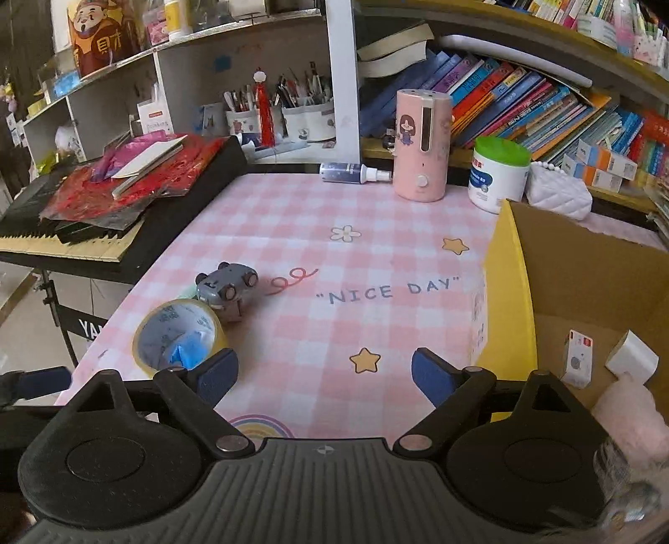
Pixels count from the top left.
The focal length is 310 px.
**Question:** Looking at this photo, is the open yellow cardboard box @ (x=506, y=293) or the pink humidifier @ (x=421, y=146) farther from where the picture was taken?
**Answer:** pink humidifier

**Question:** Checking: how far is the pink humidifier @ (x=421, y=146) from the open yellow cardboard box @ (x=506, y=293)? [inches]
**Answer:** 11.1

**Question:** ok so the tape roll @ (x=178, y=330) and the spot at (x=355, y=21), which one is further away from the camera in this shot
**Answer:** spot at (x=355, y=21)

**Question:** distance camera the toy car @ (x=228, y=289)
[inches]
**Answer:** 10.5

